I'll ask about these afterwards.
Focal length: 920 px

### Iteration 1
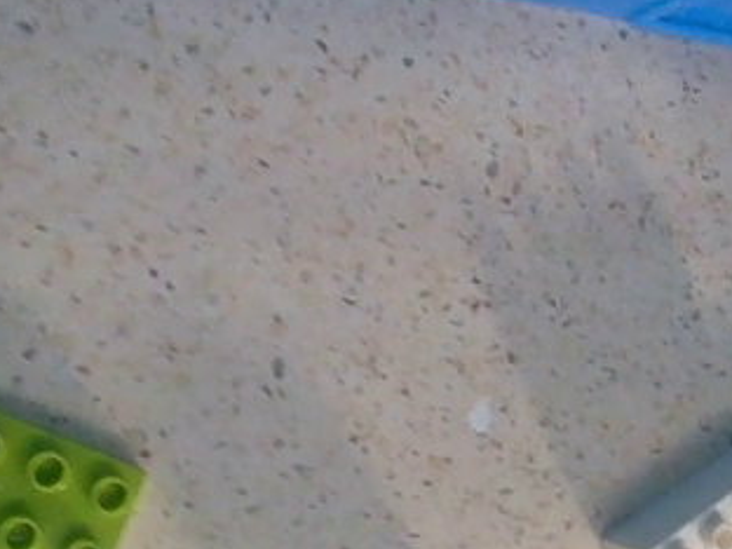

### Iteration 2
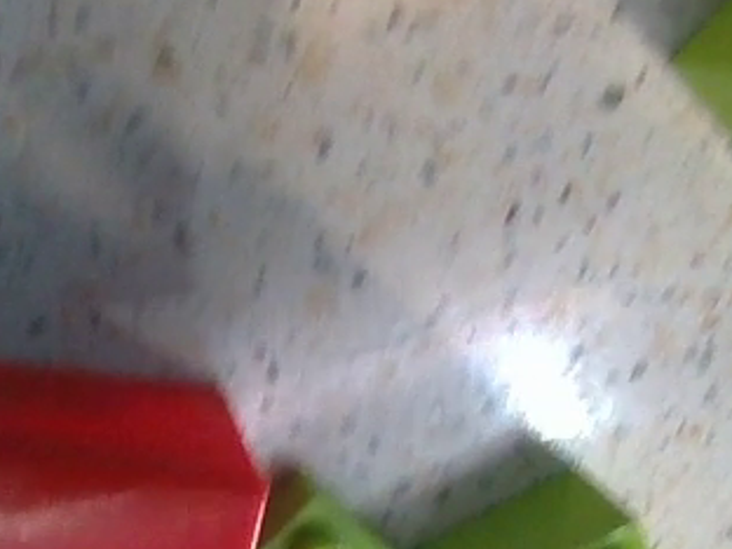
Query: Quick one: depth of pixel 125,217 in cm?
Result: 12.7
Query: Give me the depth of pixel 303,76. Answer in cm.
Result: 13.0
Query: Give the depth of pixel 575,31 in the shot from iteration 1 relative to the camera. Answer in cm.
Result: 28.3
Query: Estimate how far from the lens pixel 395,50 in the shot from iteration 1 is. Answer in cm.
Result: 25.7
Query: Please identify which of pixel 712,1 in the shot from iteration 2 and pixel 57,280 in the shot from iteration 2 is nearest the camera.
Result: pixel 57,280 in the shot from iteration 2
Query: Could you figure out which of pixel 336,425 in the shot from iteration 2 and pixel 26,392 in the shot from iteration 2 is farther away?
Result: pixel 336,425 in the shot from iteration 2
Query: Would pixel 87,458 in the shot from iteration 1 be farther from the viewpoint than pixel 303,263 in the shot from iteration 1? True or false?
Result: False.
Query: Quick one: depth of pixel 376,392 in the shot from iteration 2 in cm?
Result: 14.6
